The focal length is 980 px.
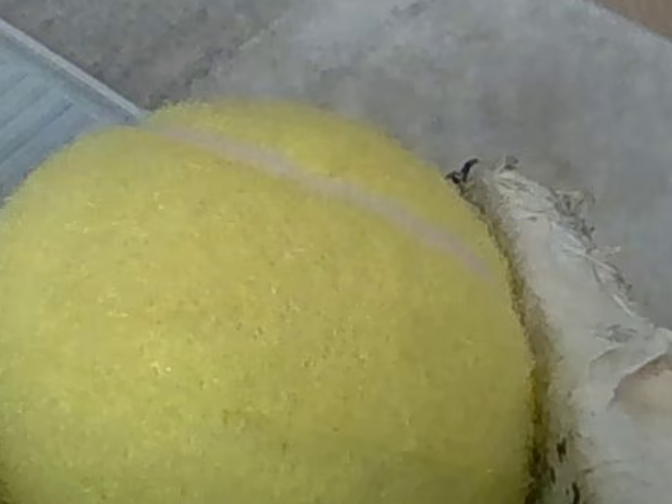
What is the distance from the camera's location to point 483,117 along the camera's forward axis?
96.4 cm

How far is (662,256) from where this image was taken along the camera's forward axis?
0.89 meters

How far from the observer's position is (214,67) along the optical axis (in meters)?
0.97

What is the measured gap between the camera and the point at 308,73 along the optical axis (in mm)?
979

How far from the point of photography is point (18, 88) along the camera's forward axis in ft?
3.06

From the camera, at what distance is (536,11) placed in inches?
41.53

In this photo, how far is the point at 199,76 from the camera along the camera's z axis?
964 mm

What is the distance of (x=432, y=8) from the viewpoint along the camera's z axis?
1047 mm

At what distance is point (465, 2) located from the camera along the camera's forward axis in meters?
1.05
